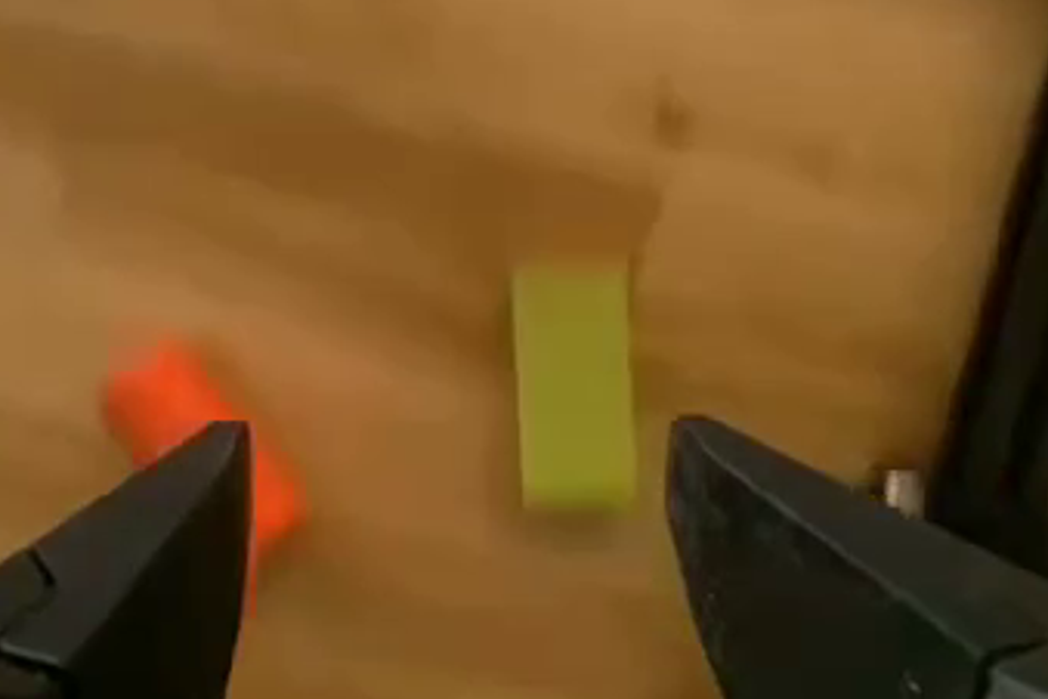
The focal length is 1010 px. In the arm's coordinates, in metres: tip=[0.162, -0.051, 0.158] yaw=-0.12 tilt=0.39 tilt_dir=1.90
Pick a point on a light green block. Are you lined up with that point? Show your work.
Light green block: at (573, 298)
Where the gripper would land: (522, 354)
Gap right in the picture ~ 0.013 m
Gap up in the picture ~ 0.015 m
Picture right, in the arm's axes = (cos(yaw), sin(yaw)) = (cos(-0.12), sin(-0.12)) = (0.993, -0.120)
Picture up, in the arm's axes = (-sin(yaw), cos(yaw)) = (0.120, 0.993)
Move = gap right * picture right + gap up * picture up = 0.013 * (0.993, -0.120) + 0.015 * (0.120, 0.993) = (0.015, 0.013) m
New position = tip + move = (0.162, -0.051) + (0.015, 0.013) = (0.177, -0.038) m
Length of the move = sqrt(0.015**2 + 0.013**2) = 0.01985 m
Lined up (within 0.02 m)? 0.01985 < 0.02, so yes
